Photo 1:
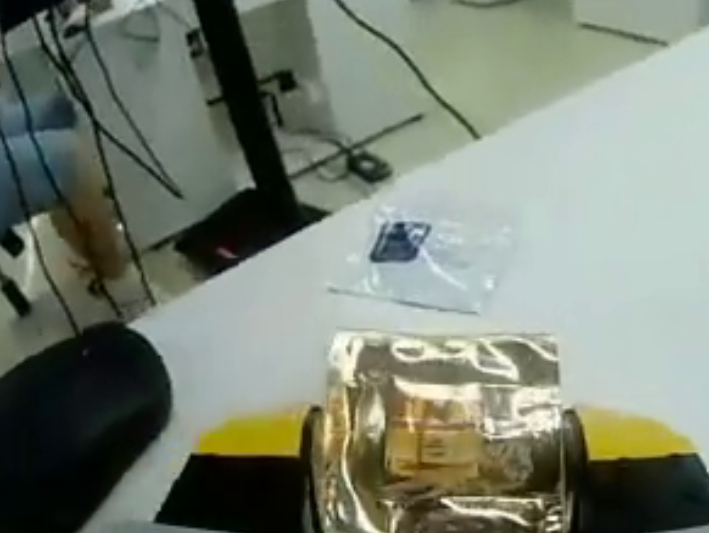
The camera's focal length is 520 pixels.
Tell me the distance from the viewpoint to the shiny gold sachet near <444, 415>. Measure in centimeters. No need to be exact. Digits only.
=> 11
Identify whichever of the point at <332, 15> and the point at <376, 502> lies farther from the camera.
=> point at <332, 15>
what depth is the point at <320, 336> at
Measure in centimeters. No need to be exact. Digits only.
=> 19
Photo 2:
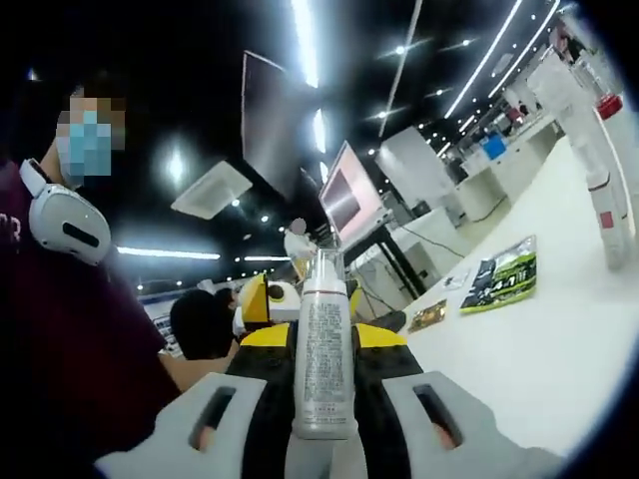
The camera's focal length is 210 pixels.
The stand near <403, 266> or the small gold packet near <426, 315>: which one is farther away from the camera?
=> stand
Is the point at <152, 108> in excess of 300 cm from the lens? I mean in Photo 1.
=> No
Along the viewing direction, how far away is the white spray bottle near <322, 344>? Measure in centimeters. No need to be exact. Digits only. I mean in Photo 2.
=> 9
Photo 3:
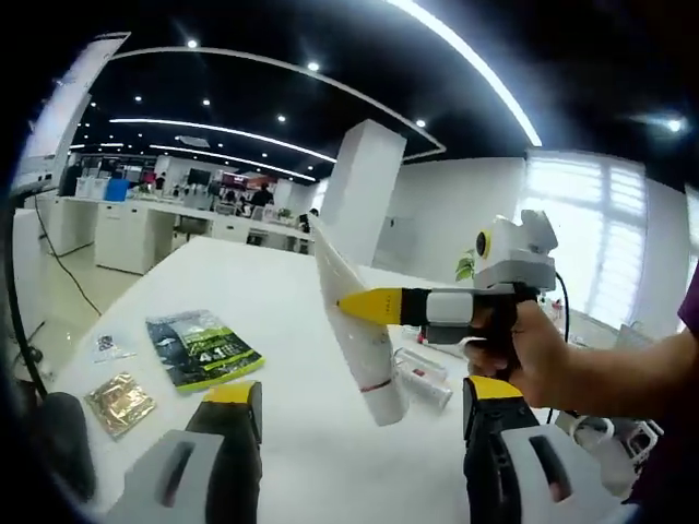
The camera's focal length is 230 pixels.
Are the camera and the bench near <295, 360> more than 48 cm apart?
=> No
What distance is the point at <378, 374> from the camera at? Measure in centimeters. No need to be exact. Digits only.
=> 16
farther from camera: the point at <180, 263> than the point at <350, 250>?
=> No
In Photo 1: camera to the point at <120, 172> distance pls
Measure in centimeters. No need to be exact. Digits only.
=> 144
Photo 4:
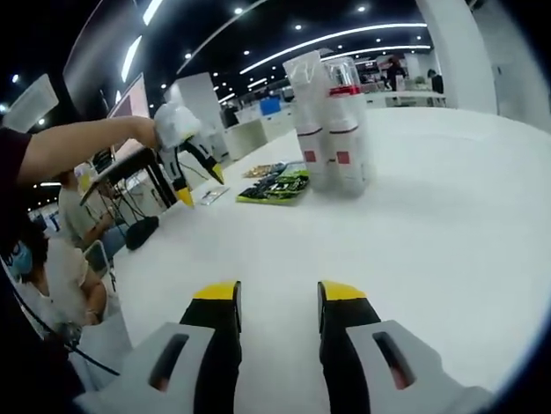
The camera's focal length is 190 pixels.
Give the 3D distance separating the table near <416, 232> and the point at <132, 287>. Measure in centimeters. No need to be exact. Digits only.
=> 36
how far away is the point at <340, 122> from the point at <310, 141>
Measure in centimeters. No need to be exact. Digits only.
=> 5
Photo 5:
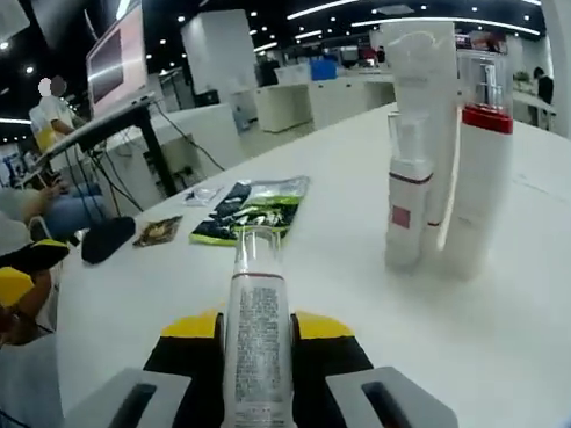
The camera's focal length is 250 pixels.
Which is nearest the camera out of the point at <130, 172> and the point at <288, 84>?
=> point at <130, 172>
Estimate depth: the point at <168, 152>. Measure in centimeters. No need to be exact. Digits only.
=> 188
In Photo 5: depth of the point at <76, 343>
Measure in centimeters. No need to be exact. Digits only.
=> 15
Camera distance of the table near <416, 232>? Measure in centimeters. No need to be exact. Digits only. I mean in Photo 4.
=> 14
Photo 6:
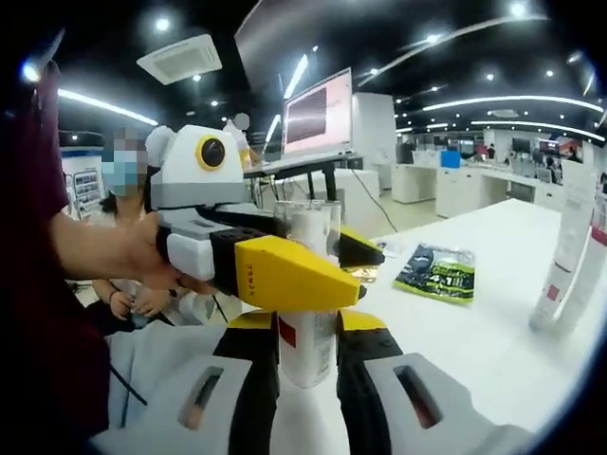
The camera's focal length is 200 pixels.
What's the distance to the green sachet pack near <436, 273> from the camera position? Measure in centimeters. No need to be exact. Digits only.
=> 25
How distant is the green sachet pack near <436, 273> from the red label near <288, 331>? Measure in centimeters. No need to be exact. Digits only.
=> 26
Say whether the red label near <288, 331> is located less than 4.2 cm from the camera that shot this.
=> No
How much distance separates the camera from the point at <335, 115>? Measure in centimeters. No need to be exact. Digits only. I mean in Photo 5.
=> 254
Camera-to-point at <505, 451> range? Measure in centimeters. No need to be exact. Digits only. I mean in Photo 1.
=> 10
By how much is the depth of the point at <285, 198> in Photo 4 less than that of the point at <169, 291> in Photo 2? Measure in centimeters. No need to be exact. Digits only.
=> 349
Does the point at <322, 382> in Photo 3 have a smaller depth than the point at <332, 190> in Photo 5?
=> Yes
